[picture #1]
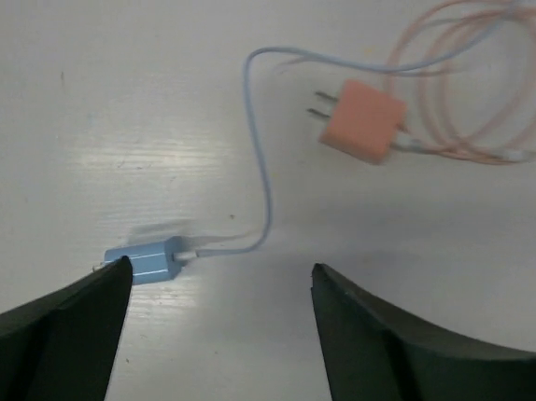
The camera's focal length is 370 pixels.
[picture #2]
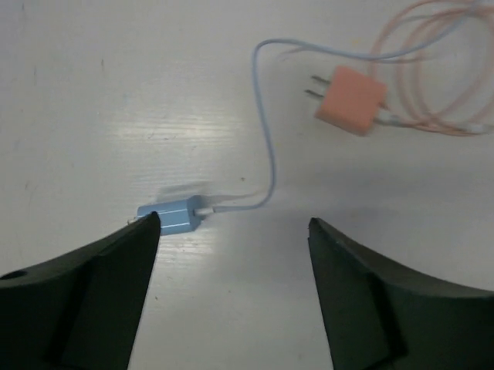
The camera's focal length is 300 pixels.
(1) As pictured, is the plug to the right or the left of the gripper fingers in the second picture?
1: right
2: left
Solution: 1
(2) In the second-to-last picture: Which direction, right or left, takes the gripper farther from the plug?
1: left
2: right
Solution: 1
